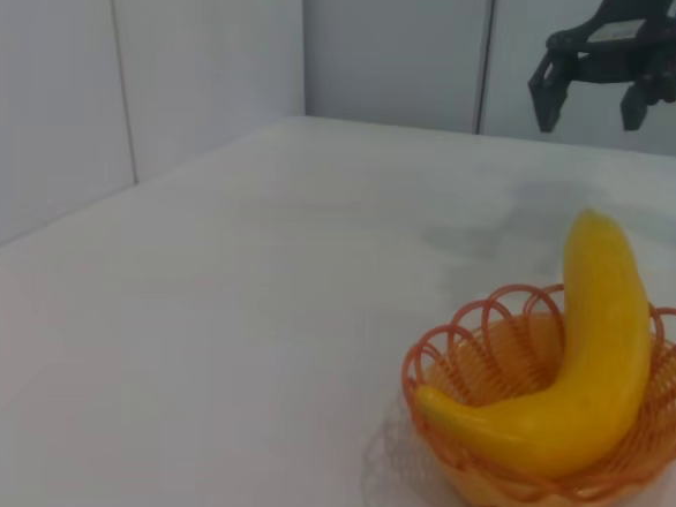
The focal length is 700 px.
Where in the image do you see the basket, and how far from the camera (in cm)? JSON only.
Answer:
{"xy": [458, 353], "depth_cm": 35.9}

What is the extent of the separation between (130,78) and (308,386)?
37.7 centimetres

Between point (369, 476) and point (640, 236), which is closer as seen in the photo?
point (369, 476)

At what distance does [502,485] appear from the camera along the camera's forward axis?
0.27 m

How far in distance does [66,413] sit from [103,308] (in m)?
0.11

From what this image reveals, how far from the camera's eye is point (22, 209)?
547 mm

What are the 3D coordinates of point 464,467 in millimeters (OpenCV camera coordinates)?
(50, 85, 279)

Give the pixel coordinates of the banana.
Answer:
(579, 371)

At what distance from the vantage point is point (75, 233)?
56.4 cm

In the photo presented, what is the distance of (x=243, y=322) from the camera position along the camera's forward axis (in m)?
0.44

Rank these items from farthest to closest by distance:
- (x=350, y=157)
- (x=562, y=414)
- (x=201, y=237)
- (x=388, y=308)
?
1. (x=350, y=157)
2. (x=201, y=237)
3. (x=388, y=308)
4. (x=562, y=414)

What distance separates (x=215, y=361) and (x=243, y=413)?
0.05 meters

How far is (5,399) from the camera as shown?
0.37 m

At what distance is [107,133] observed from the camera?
0.61 meters

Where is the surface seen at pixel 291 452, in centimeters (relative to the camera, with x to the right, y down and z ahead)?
(-2.2, 9.4, 33.1)

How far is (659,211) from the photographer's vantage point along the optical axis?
63.1 cm

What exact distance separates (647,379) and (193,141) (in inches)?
20.62

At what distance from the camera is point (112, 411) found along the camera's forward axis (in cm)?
35.7

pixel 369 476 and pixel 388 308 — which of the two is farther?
pixel 388 308
